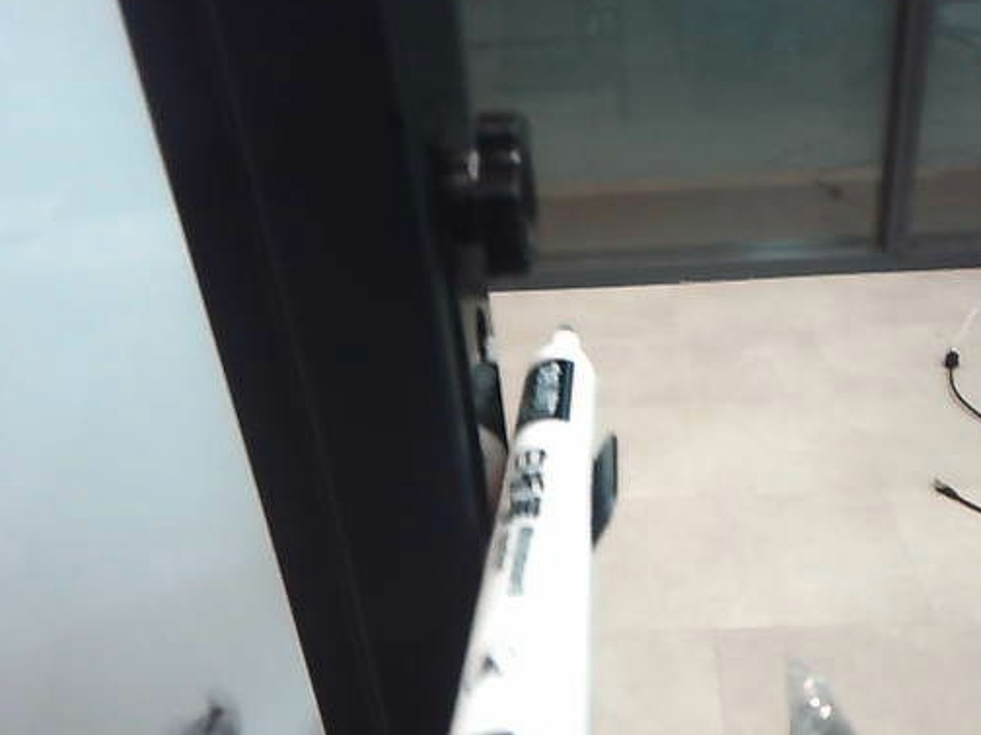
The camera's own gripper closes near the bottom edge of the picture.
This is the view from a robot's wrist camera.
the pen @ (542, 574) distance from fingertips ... 2.3 centimeters
